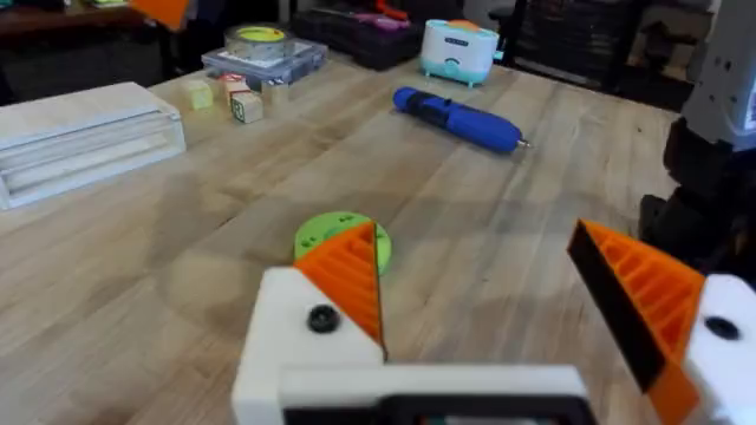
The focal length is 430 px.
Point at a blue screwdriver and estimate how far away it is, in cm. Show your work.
Position in the image: (458, 118)
Edges: (454, 136), (466, 106)
Size in the image = √((466 - 454)² + (136 - 106)²) = 32 px
Actual size ≈ 4.6 cm
Depth = focal length × actual size / size in the image = 430 × 4.6 / 32 = 61.8 cm
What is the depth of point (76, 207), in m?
0.42
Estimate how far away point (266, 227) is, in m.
0.43
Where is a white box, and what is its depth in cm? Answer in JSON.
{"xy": [82, 135], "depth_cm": 45.0}
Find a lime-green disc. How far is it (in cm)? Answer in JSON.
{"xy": [321, 227], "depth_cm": 40.7}
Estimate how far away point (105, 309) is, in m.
0.33
